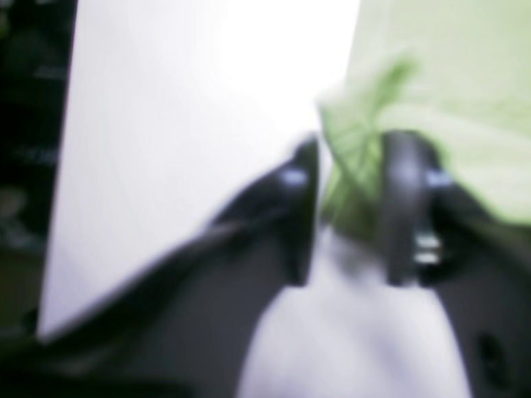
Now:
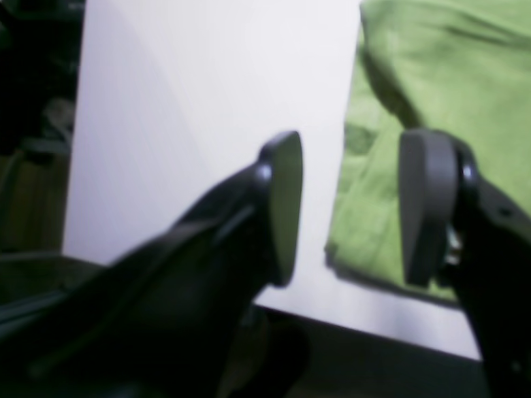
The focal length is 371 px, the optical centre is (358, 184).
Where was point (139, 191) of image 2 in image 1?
out of view
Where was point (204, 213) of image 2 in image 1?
on the gripper
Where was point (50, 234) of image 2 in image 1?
out of view
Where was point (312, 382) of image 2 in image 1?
out of view
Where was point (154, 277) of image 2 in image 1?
on the gripper
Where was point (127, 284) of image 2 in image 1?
on the gripper
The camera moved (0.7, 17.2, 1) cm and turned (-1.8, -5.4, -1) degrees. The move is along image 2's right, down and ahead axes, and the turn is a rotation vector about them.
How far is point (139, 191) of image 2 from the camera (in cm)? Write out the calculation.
Same point in image 1: out of view, so can't triangulate
Depth by eye ≈ 25.8 cm
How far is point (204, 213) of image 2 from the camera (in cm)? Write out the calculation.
Same point in image 1: it moves with the camera, so can't triangulate
Depth by eye ≈ 8.2 cm
